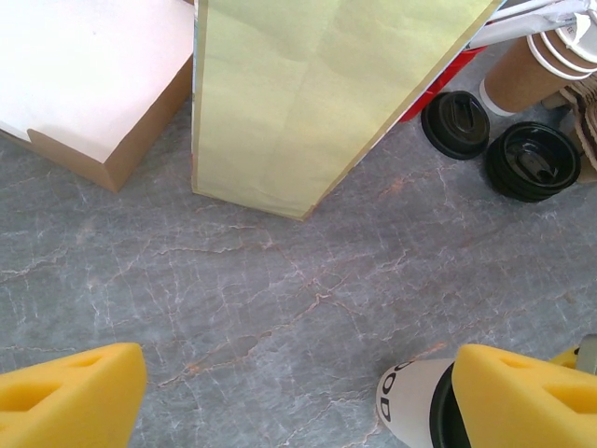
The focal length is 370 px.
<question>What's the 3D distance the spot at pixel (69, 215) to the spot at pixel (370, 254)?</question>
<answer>27.5 centimeters</answer>
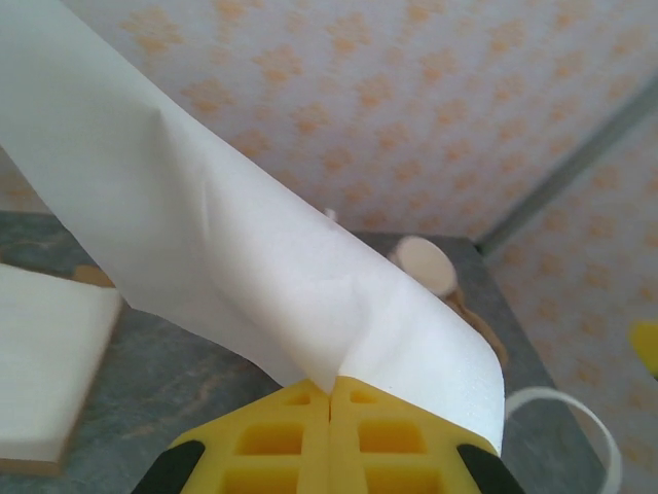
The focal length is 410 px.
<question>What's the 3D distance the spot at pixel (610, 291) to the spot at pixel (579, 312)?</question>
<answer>7.2 centimeters</answer>
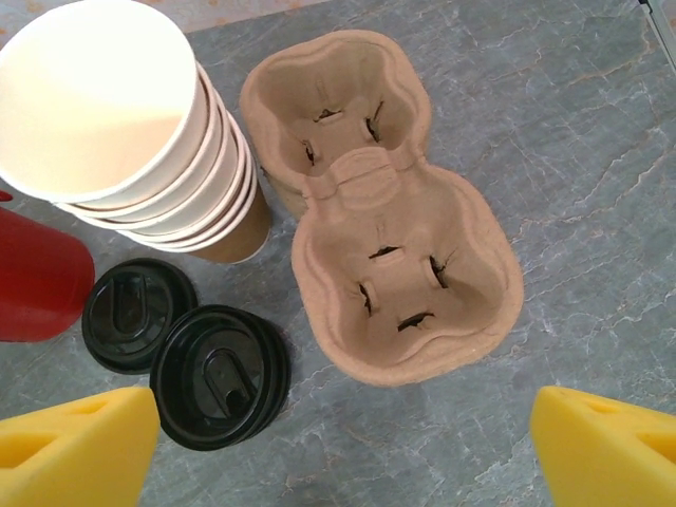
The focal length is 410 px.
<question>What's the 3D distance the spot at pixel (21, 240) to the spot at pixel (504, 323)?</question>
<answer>30.3 centimeters</answer>
